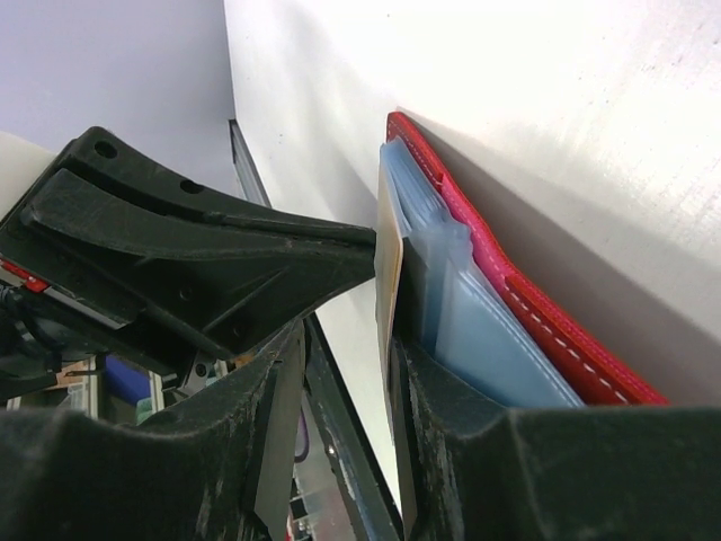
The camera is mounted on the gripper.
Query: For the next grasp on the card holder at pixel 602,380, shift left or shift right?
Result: right
